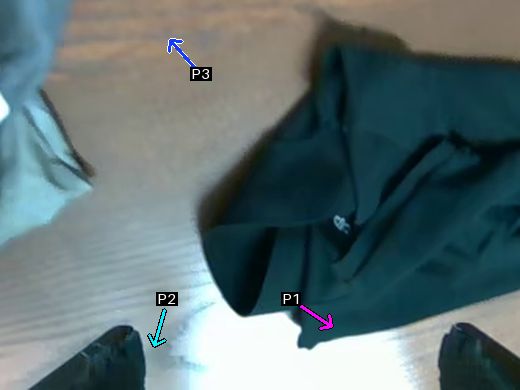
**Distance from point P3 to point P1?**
Roughly 237 millimetres

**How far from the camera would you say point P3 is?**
Roughly 361 millimetres

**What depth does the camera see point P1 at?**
Roughly 374 millimetres

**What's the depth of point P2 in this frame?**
Roughly 399 millimetres

